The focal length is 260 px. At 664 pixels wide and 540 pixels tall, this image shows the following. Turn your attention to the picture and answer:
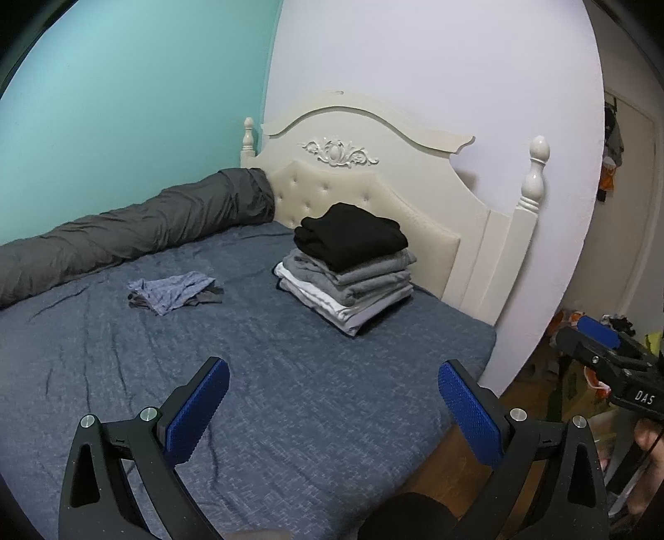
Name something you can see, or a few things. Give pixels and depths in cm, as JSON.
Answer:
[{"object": "crumpled light blue garment", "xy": [174, 290], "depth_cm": 67.4}, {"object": "blue bed", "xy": [290, 394], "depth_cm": 47.0}, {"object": "cream headboard", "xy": [373, 182], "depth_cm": 81.1}, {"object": "rolled dark grey duvet", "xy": [133, 232], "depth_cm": 81.8}]

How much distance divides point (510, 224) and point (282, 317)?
67.5cm

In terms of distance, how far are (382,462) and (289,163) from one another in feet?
3.769

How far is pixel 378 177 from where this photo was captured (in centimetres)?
79.5

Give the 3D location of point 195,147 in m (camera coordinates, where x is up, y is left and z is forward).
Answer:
(0.738, 0.749, 1.100)

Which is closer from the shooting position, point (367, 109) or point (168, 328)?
point (168, 328)

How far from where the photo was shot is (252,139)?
4.211 ft

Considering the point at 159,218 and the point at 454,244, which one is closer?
the point at 454,244

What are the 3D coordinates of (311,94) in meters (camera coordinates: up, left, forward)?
(0.910, 0.105, 0.986)

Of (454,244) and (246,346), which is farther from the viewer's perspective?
(454,244)

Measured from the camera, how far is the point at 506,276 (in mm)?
599

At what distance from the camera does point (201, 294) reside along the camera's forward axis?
69.7 centimetres

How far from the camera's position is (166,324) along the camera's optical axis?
597 mm

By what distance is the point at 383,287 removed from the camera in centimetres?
63.1

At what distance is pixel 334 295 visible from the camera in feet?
1.897

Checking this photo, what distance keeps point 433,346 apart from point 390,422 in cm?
24.3

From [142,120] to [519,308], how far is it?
1.803 metres

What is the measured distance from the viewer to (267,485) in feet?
0.977
